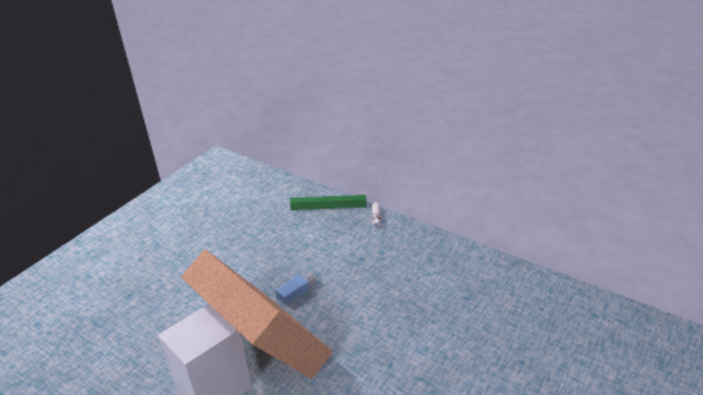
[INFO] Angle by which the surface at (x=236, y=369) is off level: 90 deg
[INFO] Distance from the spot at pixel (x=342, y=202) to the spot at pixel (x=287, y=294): 19.3 cm
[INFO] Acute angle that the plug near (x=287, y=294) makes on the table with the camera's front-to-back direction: 46 deg
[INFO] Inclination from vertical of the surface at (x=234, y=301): 61 deg
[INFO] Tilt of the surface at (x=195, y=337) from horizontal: 0 deg
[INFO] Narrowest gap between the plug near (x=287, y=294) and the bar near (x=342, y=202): 13.9 cm
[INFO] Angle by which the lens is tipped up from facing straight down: 54 deg
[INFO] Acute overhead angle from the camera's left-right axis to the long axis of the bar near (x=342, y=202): 3 deg
